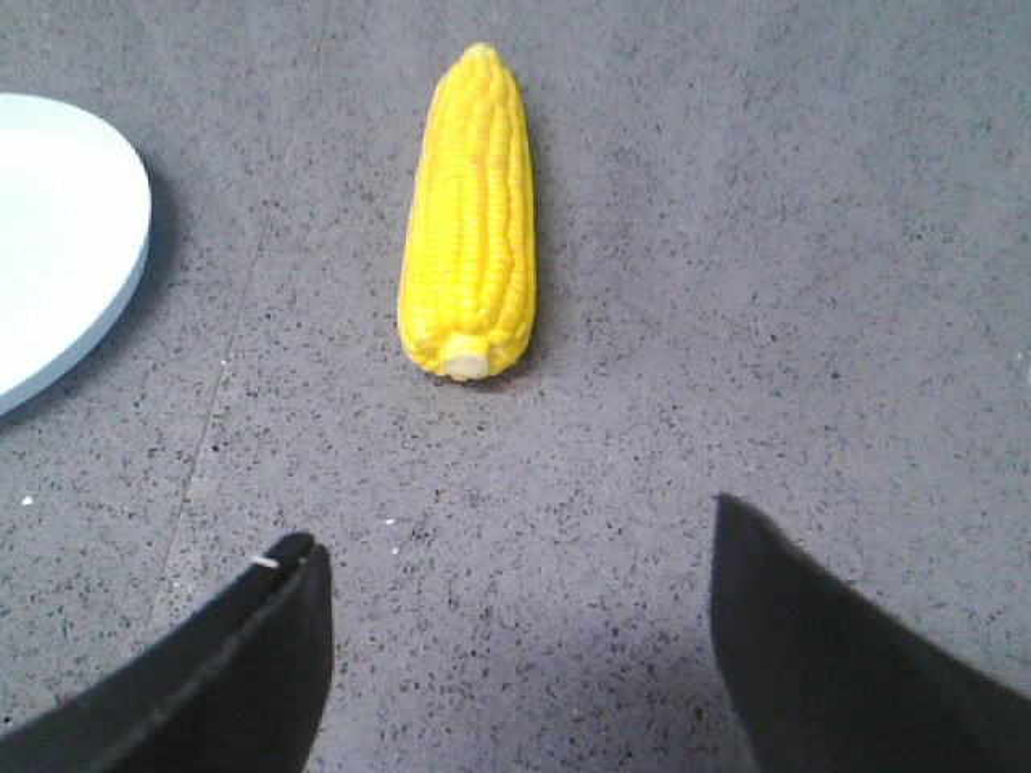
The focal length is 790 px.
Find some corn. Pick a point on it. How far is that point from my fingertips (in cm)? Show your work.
Where the fingertips would meet: at (530, 585), depth ≈ 11.7 cm
Corn: at (467, 298), depth ≈ 27.4 cm
Ahead = object depth - fingertip depth = 27.4 - 11.7 = 15.7 cm
Right of the fingertips ≈ -1.8 cm
Down from the fingertips ≈ -5.6 cm
Straight-line distance = √(ahead² + right² + down²) = √(15.7² + (-1.8)² + (-5.6)²) = 16.8 cm
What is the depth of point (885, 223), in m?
0.35
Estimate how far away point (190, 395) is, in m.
0.30
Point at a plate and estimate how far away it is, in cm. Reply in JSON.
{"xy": [73, 177], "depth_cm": 36.1}
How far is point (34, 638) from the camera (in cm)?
25.6
